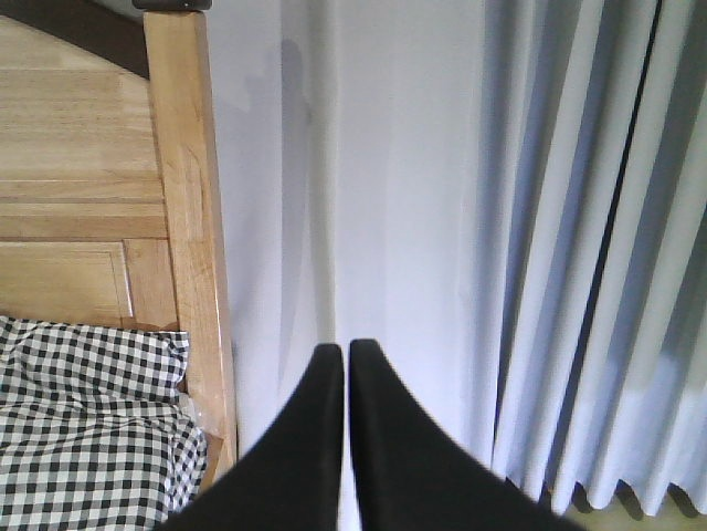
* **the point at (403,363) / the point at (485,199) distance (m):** 0.304
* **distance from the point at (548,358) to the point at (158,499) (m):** 0.754
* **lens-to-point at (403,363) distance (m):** 0.903
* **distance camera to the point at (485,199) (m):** 0.916
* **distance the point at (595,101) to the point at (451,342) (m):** 0.455
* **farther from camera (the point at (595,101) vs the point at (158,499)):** point at (595,101)
